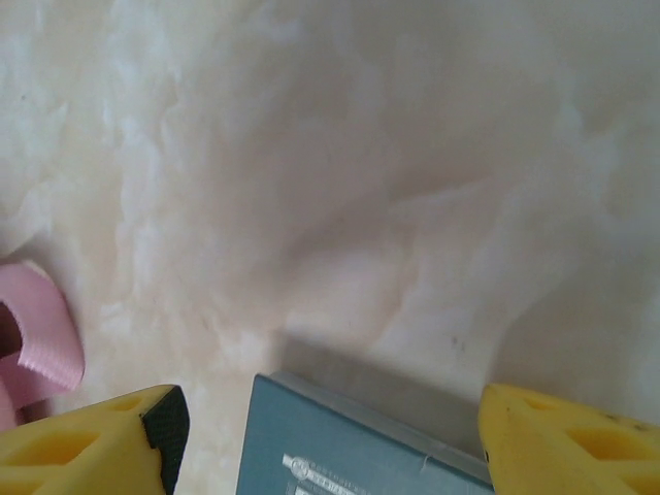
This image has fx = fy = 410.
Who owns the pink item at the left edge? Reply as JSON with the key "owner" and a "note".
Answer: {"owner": null, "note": "The photo can't show who owns it."}
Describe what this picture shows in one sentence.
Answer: Two yellow gripper fingers reach in over a pale, marbled surface with a dark teal, book-like object at the bottom and a curled pink strip at the left edge.
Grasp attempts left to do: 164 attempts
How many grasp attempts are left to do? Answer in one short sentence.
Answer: There are 164 grasp attempts left to do.
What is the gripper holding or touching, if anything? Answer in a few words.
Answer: Nothing, as far as visible.
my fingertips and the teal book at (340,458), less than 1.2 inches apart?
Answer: Yep.
